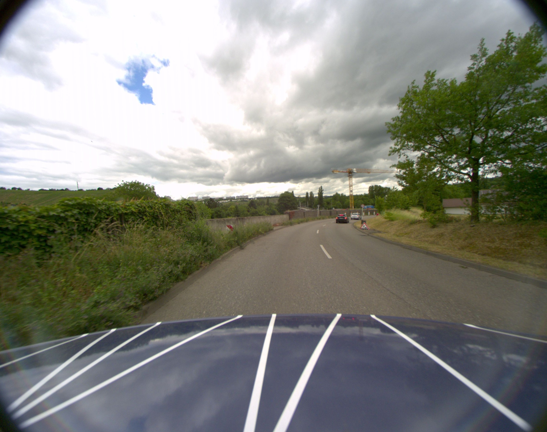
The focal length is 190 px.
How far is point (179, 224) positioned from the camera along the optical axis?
6.30 m

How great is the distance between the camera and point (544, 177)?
20.2 feet

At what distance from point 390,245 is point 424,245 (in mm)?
1488

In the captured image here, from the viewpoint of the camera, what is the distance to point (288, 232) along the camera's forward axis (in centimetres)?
1839

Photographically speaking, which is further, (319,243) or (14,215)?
(319,243)

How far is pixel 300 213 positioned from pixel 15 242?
107 ft

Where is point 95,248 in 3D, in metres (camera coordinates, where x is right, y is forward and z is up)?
(-3.09, 3.32, -0.52)

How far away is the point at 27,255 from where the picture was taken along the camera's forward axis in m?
2.78

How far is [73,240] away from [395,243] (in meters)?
12.5

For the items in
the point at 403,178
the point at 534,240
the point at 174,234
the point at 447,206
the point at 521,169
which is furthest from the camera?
the point at 447,206

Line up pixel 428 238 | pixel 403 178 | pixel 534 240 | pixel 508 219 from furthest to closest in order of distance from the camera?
1. pixel 403 178
2. pixel 428 238
3. pixel 508 219
4. pixel 534 240

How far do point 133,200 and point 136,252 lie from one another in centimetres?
6772

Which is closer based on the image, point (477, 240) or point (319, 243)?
point (477, 240)

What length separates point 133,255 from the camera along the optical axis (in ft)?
11.3

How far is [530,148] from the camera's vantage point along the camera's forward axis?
24.2 ft

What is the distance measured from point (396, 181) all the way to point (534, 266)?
38.0 feet

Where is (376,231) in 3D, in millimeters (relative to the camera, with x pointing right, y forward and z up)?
(9231, 17343, -1217)

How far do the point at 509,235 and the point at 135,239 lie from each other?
471 inches

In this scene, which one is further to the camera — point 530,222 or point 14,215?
point 530,222

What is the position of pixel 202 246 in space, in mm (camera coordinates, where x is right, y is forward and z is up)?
(-2266, 6053, -898)

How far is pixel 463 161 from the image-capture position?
8.07m

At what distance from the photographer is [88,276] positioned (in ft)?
10.1

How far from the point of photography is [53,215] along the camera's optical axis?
10.6ft
